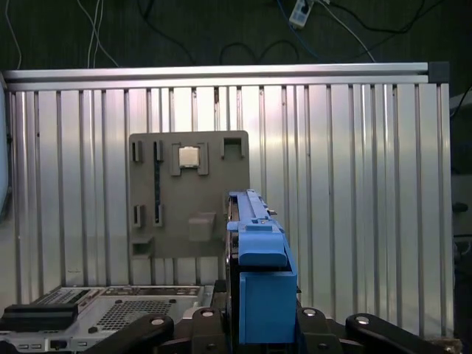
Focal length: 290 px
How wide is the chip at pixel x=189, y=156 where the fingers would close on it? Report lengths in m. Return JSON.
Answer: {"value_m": 0.032}
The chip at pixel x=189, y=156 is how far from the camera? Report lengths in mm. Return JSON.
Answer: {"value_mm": 497}
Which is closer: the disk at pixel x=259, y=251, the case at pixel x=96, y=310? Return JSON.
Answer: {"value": "disk"}
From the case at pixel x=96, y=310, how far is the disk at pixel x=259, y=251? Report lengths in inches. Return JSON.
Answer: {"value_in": 15.8}
